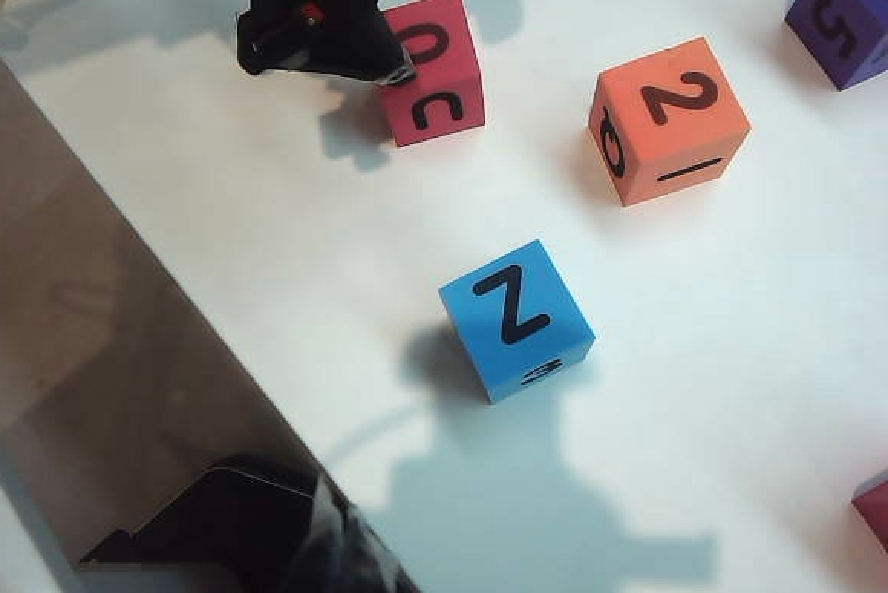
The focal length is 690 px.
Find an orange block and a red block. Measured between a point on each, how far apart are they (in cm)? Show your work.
Orange block: pixel (668, 126), depth ≈ 31.1 cm
Red block: pixel (440, 103), depth ≈ 35.1 cm
Difference in the image plane ≈ 10.1 cm
Depth difference = 35.1 − 31.1 = 4.0 cm
Total distance = √(difference in the image plane² + depth difference²) = √(10.1² + 4.0²) = 10.9 cm
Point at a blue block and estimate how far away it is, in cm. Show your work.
Location: (522, 327)
Edges: (466, 346), (569, 294)
Apparent size = √((569 − 466)² + (346 − 294)²) = 115 px
Physical size ≈ 4.9 cm
Depth = focal length × physical size ÷ apparent size = 690 × 4.9 ÷ 115 = 29.4 cm
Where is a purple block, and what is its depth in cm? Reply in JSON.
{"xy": [838, 13], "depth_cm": 33.3}
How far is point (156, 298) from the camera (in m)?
1.181
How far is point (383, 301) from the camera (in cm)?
35.9
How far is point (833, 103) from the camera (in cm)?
35.5
